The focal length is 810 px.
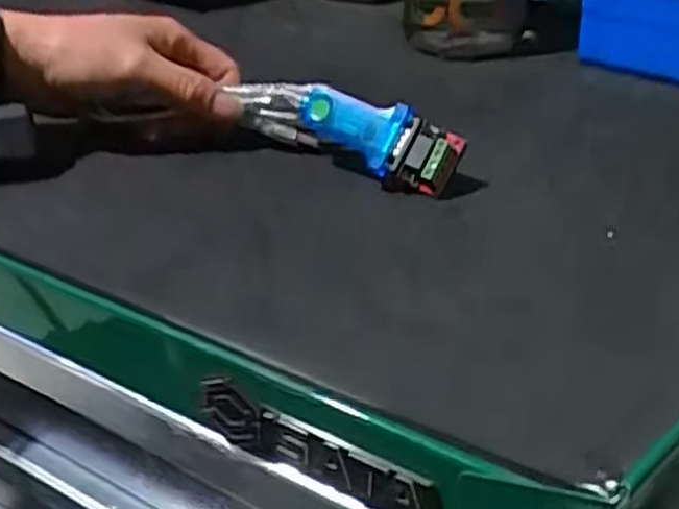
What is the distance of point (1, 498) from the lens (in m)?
0.577

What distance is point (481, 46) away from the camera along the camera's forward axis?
58.5 centimetres

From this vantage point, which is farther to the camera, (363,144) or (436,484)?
(363,144)

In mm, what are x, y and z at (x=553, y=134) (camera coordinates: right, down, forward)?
(112, -63, 430)

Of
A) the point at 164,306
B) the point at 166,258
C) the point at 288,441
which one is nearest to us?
the point at 288,441

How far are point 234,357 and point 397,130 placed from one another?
14.5 centimetres

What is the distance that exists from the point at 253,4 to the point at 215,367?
521 millimetres

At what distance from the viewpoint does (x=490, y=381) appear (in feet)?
1.030

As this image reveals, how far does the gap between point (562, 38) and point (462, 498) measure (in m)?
0.430

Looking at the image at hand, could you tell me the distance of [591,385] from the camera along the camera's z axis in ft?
1.068

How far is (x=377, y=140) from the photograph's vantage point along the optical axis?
0.402 meters

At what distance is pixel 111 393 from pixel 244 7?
470mm

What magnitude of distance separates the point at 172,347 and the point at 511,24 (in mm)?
369

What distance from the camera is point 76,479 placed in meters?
0.458

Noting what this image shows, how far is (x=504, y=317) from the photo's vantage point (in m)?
0.312

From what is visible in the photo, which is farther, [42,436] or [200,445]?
[42,436]

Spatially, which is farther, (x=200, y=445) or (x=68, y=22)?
(x=68, y=22)

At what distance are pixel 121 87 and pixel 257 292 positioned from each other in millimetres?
164

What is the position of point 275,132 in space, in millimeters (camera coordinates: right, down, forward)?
(-36, -69, 460)

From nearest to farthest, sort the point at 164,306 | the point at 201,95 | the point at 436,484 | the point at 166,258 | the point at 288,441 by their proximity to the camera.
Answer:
the point at 436,484 → the point at 288,441 → the point at 164,306 → the point at 166,258 → the point at 201,95

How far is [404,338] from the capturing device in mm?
319

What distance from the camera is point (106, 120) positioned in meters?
0.458

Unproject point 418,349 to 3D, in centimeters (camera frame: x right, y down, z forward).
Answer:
(3.1, 3.8, 32.1)
